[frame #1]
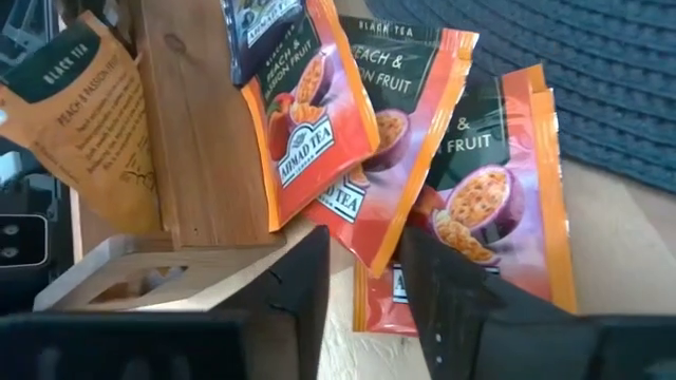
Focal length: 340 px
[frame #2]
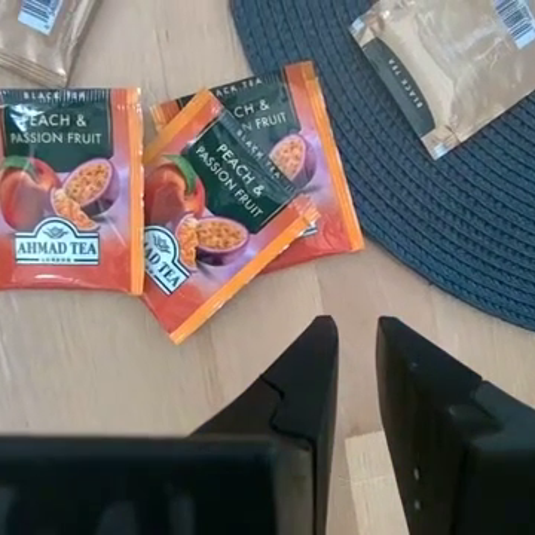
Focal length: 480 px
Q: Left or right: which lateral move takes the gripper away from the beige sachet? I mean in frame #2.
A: left
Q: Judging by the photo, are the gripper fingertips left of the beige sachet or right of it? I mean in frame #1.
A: right
